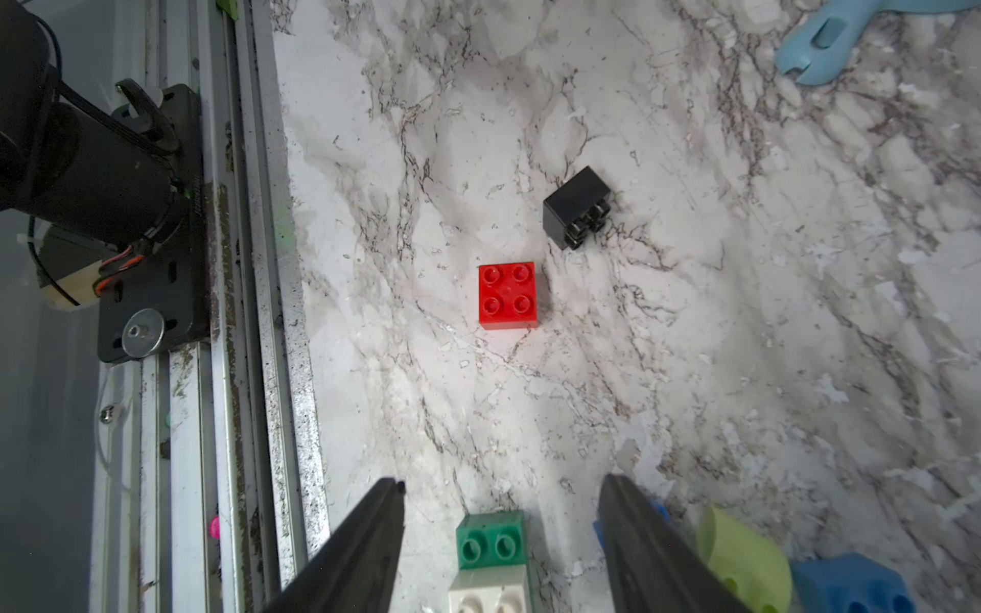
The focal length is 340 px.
Operator: Tallying items from right to left across the image, does the longer green brick at (x=492, y=533) get tallied before the curved lime brick at (x=747, y=563)?
Robot: no
Operator: Slicing the image top to bottom at a point between the longer green brick at (x=492, y=533) and the curved lime brick at (x=747, y=563), would the longer green brick at (x=492, y=533) be in the left or right half?
Robot: left
